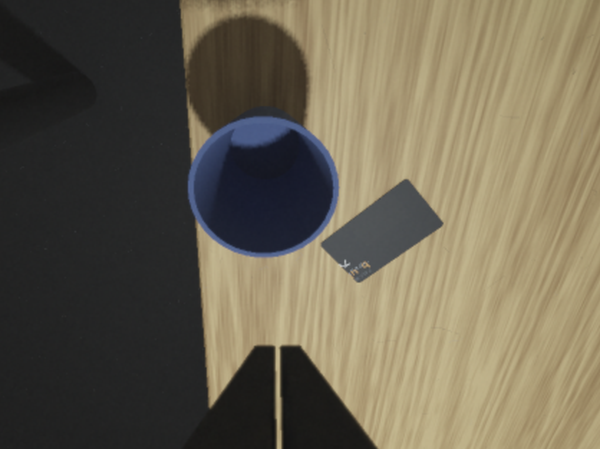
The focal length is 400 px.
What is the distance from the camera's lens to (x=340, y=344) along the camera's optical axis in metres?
0.388

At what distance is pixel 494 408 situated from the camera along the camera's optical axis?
44.1 cm

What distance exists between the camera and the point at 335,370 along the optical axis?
40.3 cm

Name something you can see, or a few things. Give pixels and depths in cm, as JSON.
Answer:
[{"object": "cup", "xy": [263, 184], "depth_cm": 29.7}, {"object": "card", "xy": [382, 231], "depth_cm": 33.5}]

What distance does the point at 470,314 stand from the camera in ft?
1.250

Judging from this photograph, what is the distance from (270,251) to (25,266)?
48.05 inches

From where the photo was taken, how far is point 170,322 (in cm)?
126.3

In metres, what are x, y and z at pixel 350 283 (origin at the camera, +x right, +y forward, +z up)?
(0.043, 0.357, -0.052)

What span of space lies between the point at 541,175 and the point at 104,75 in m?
0.938

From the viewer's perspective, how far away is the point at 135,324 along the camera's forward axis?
4.131 ft

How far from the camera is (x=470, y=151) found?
31.0 centimetres

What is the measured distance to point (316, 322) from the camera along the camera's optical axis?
1.227 feet

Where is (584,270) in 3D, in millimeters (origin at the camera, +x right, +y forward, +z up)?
(240, 366, -40)
